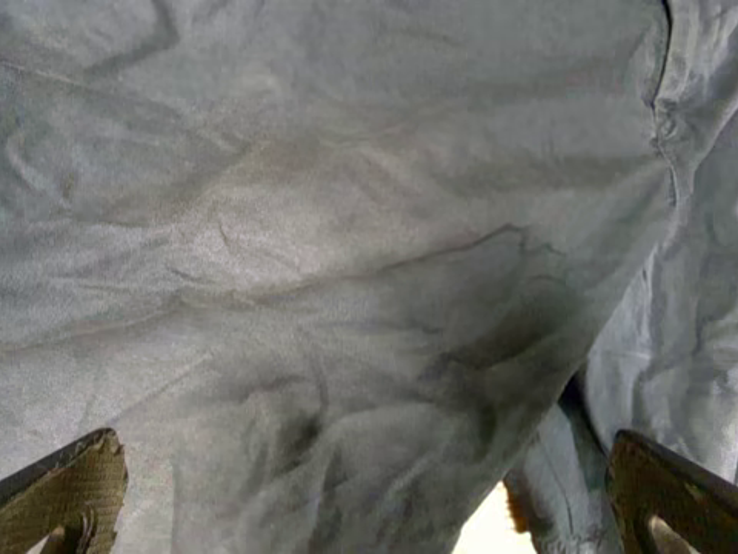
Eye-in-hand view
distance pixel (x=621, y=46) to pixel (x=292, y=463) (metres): 0.270
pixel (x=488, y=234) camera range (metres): 0.248
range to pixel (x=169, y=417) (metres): 0.209
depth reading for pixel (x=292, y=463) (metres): 0.229
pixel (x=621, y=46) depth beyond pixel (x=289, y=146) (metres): 0.048
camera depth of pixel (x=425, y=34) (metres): 0.228
